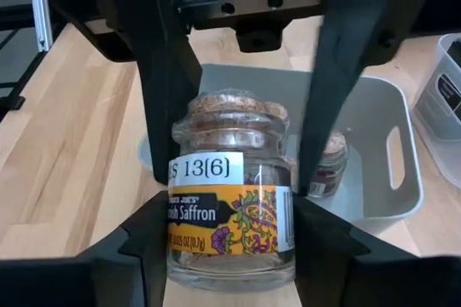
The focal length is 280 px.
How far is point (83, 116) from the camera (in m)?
0.377
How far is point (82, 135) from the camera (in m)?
0.352
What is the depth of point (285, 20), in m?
0.124
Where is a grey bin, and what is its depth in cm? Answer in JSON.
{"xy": [372, 205], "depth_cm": 23.5}
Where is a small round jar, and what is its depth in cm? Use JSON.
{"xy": [243, 263], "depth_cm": 7.2}
